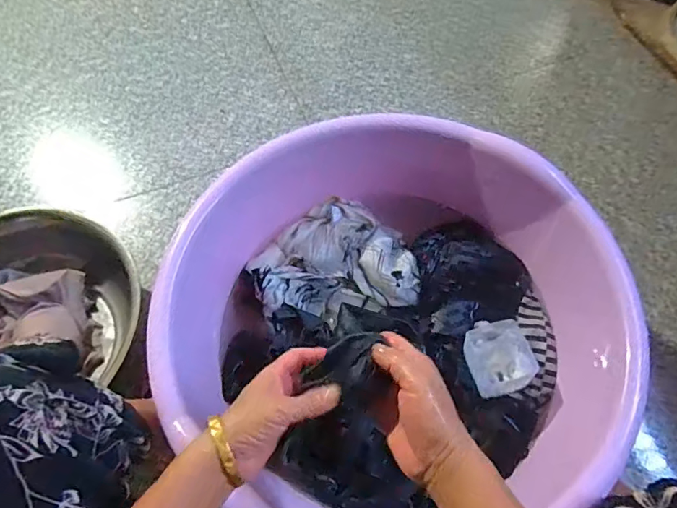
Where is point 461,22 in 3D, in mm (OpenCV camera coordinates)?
(283, -534, 1117)

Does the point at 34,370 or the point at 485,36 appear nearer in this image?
the point at 34,370

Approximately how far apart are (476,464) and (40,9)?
136.9 cm

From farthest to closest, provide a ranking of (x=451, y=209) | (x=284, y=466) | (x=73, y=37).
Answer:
(x=73, y=37), (x=451, y=209), (x=284, y=466)

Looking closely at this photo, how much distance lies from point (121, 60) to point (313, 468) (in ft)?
3.160

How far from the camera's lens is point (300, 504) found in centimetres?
55.6

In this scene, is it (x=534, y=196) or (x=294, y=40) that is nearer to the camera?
(x=534, y=196)

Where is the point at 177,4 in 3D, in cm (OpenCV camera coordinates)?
(-38.6, -59.5, 115.4)

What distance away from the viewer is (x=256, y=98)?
101.6 cm

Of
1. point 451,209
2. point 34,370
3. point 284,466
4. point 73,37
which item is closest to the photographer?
point 34,370

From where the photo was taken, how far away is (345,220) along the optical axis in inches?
30.16

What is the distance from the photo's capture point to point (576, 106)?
3.259 ft

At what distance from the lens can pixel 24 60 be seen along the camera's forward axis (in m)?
1.071

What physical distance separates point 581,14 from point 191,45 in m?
0.896

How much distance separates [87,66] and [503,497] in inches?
45.61

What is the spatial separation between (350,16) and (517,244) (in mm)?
731

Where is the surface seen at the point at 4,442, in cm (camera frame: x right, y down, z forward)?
(-21.5, 12.2, 30.0)

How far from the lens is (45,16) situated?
3.753 feet

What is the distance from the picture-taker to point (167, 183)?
91.4 centimetres

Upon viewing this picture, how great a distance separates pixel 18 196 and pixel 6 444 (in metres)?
0.757

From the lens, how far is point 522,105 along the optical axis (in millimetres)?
994

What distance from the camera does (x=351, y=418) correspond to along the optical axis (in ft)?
1.991

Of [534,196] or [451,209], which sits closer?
[534,196]
